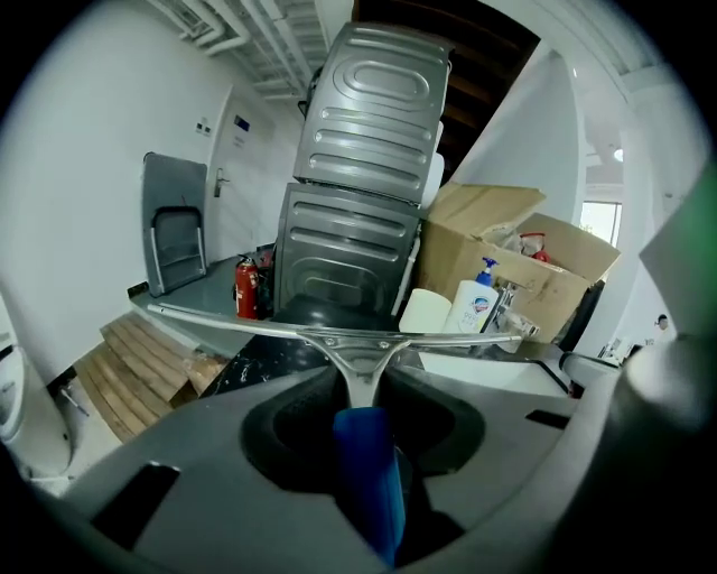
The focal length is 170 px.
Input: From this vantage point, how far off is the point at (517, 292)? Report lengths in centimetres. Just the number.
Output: 32.9
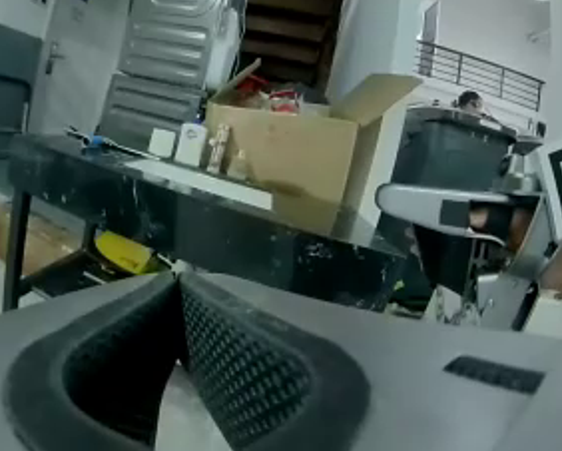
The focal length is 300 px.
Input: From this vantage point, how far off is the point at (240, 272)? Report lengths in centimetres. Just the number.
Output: 69.3
